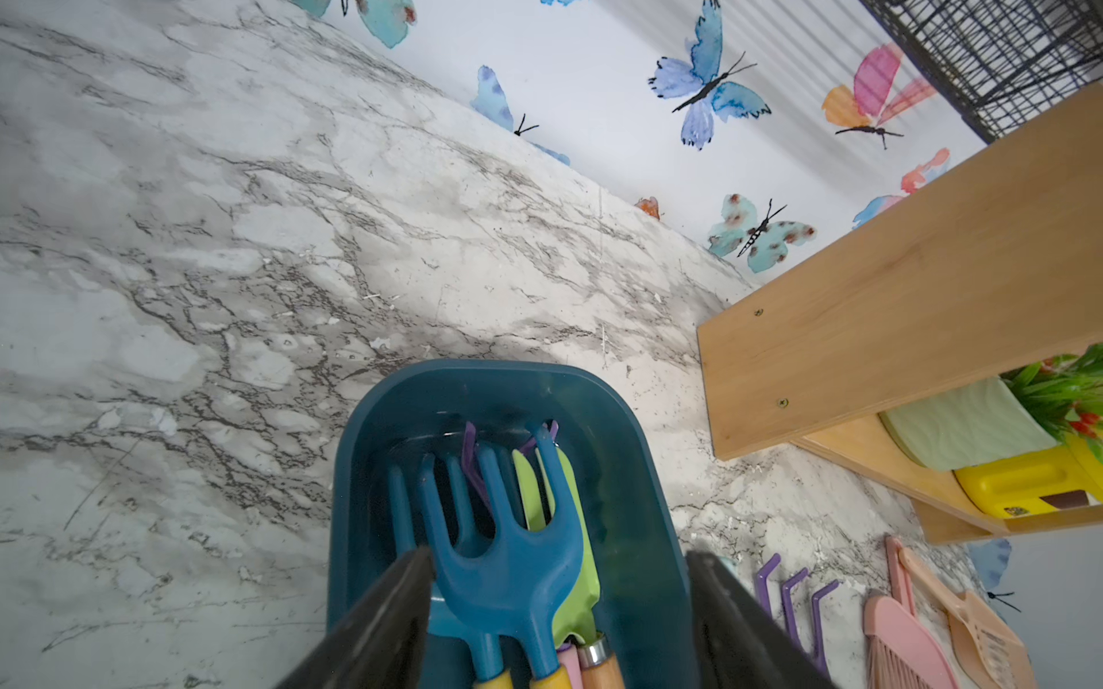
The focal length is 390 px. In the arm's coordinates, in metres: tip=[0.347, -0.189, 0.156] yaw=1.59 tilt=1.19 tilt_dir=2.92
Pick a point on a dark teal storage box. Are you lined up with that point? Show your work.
Dark teal storage box: pixel (408, 420)
Spot straight below the gripper: (430, 614)
Error right in the image ≈ -0.027 m
Error up in the image ≈ 0.086 m
Image right, in the arm's axes = (cos(yaw), sin(yaw)) = (cos(1.59), sin(1.59)) = (-0.019, 1.000)
Image up, in the arm's axes = (-sin(yaw), cos(yaw)) = (-1.000, -0.019)
Move = error right * image right + error up * image up = -0.027 * (-0.019, 1.000) + 0.086 * (-1.000, -0.019) = (-0.085, -0.029) m
Target = tip + move = (0.347, -0.189) + (-0.085, -0.029) = (0.262, -0.218) m
Distance to move = sqrt((-0.085)^2 + (-0.029)^2) = 0.090 m
Lined up (within 0.02 m)? 0.090 >= 0.02, so no
